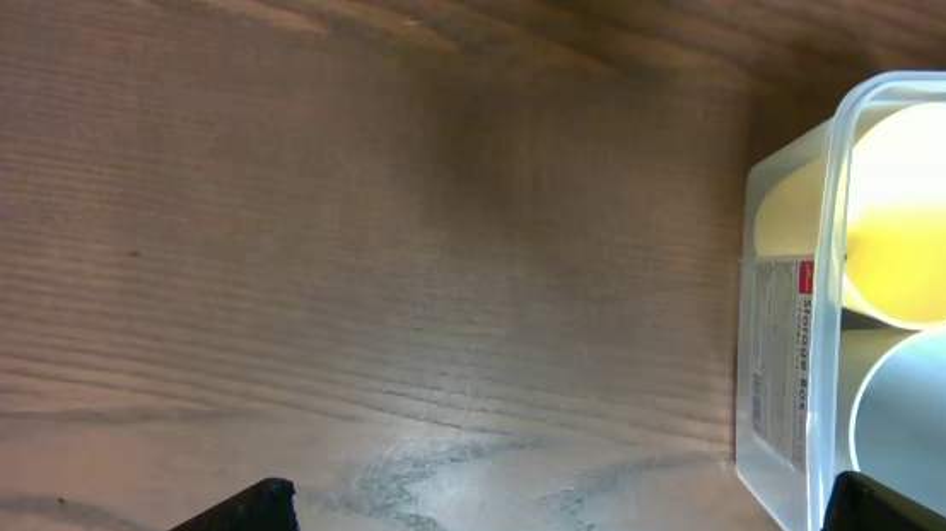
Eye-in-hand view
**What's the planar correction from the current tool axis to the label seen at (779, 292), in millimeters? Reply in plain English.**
Aligning the claw with the label seen at (779, 292) in the gripper frame takes 94 mm right and 21 mm down.

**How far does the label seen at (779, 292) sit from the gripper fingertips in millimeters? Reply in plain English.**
Something like 166 mm.

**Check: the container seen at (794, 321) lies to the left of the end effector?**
no

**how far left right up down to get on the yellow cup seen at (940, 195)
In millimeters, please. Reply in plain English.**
Slide 154 mm right and 17 mm up.

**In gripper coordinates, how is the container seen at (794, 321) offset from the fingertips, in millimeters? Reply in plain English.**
You'd move 91 mm right, 23 mm down and 112 mm forward.

